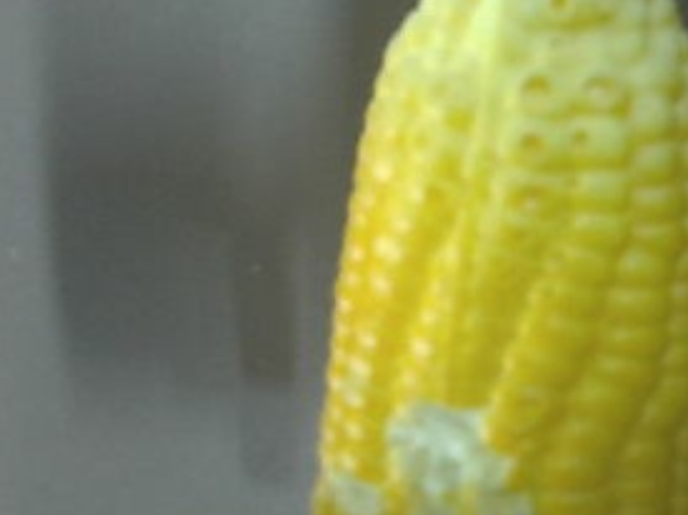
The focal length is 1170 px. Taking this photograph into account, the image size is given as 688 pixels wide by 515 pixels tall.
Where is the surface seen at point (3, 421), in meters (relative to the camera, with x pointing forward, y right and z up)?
(0.180, -0.049, -0.023)

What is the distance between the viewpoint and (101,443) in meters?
0.179

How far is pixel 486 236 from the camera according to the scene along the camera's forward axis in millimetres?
115

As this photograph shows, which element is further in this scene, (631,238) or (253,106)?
(253,106)

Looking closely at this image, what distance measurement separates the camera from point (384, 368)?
0.411 feet

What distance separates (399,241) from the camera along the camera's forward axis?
0.121m

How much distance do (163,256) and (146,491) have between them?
0.128 ft

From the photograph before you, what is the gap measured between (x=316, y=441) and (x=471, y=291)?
2.55 inches

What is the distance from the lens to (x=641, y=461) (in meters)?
0.121

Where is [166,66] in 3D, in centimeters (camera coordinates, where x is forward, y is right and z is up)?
(15.3, -2.3, 2.5)

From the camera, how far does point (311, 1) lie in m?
0.147

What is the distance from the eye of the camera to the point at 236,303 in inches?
6.57

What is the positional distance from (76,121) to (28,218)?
0.053ft

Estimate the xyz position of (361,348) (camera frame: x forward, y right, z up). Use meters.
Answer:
(0.128, 0.002, -0.010)

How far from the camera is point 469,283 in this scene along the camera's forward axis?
0.382 feet

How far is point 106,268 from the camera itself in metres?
0.167

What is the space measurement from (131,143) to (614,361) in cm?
7.3

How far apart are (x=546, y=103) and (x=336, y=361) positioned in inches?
1.57
